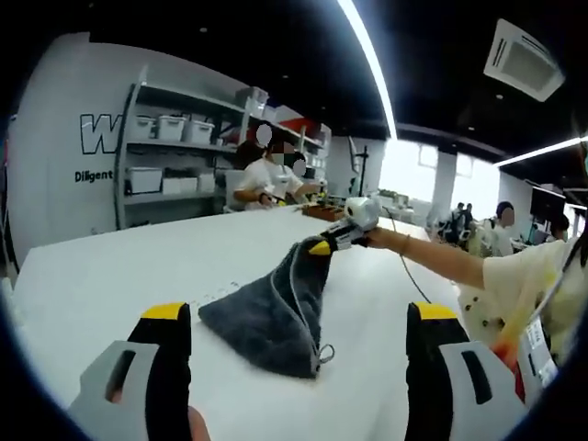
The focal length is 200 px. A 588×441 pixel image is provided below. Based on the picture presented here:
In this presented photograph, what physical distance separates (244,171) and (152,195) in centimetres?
106.1

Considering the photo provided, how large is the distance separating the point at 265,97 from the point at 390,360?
3156 millimetres

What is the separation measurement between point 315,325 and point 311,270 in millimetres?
154

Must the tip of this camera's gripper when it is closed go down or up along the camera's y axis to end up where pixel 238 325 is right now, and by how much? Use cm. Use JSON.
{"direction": "down", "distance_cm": 11.9}

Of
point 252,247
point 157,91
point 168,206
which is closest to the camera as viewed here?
point 252,247

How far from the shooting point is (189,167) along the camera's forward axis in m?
2.381

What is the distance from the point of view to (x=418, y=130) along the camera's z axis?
162.12 inches

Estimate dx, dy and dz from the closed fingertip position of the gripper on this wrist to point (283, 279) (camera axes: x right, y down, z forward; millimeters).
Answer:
(-27, 71, 260)

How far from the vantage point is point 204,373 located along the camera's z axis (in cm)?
18.9

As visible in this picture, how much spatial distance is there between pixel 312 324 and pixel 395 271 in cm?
44.6

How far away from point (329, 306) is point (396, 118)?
5220mm

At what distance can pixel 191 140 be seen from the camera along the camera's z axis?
1.716 meters

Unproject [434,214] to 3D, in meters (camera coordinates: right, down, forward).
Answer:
(3.605, -0.146, 4.237)

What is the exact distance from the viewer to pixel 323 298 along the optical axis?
1.443 ft

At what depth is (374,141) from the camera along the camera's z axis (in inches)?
212.41

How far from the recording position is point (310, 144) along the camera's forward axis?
14.537 ft

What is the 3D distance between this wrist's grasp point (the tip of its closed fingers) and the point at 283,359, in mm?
186

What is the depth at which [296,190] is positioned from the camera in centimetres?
174.4

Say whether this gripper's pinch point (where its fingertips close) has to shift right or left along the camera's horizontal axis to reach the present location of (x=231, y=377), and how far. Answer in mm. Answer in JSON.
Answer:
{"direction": "left", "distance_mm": 91}

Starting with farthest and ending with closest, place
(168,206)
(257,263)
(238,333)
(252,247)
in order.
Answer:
1. (168,206)
2. (252,247)
3. (257,263)
4. (238,333)

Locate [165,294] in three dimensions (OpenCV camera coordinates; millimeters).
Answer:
(-291, 164, 334)

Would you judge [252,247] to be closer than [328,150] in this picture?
Yes

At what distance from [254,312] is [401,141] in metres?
6.211

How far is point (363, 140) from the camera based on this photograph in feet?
18.284

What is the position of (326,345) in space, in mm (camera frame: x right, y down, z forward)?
(50, 218, 284)
